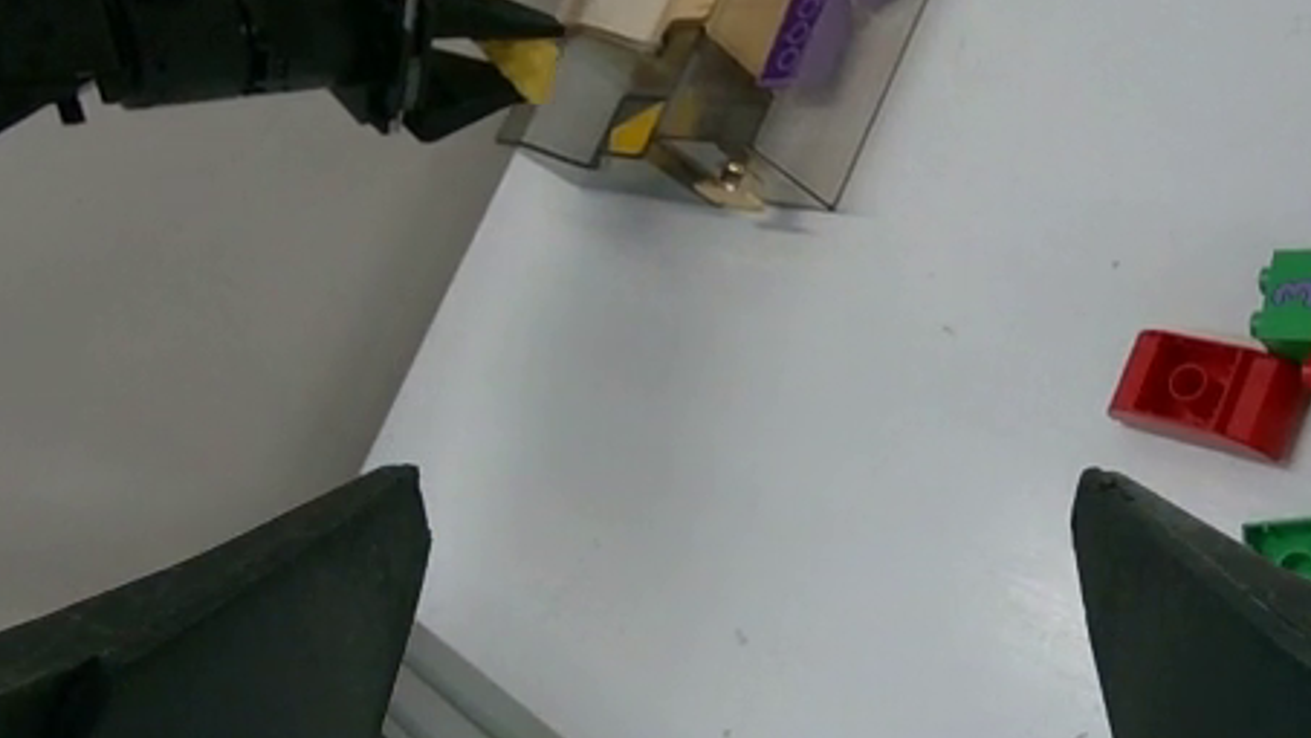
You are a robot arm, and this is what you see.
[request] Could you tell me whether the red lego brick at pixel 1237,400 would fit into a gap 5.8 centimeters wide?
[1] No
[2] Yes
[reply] 2
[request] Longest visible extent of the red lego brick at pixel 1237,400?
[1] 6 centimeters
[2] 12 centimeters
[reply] 1
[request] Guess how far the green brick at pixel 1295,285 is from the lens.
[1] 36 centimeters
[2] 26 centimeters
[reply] 1
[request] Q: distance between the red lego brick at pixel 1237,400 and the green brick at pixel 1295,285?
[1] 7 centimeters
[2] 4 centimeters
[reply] 2
